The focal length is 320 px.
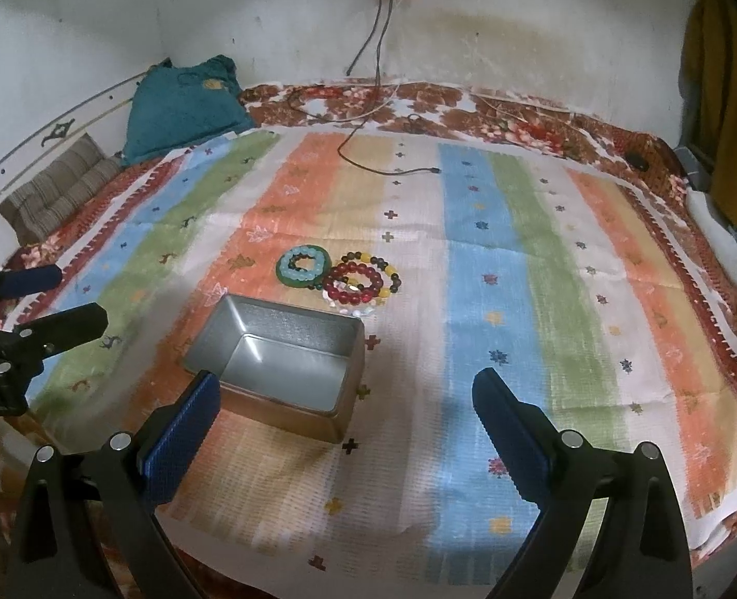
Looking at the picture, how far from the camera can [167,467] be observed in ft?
0.215

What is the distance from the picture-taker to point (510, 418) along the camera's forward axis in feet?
0.282

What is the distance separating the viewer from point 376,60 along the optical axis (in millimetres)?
833

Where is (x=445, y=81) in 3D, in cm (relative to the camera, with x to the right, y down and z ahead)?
(26.5, -71.2, 84.7)

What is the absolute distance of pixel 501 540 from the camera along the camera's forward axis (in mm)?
185

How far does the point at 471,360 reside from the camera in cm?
31.0

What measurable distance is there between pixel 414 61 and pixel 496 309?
906 mm

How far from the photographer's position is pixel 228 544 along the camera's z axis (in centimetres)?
17.1

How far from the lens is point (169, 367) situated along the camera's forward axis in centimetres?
28.5

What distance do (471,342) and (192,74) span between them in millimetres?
1235

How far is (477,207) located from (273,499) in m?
0.493

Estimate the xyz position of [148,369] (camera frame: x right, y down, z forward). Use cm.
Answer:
(-23.8, 7.9, 28.0)

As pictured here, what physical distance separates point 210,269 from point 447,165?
19.04 inches

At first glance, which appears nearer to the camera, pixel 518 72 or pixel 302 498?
pixel 302 498

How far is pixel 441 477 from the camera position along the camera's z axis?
0.231 metres

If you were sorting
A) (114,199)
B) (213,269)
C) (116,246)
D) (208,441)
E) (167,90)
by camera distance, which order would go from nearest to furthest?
(208,441) < (213,269) < (116,246) < (114,199) < (167,90)

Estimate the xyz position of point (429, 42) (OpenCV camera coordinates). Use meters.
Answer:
(0.208, -0.811, 0.752)

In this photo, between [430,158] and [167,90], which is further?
[167,90]

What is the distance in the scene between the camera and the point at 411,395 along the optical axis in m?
0.285

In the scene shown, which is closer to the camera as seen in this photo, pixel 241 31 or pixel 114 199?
pixel 114 199

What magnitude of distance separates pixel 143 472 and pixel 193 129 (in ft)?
3.035

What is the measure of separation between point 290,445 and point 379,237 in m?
0.294

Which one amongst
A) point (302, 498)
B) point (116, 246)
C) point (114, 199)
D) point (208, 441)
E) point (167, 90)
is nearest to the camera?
point (302, 498)
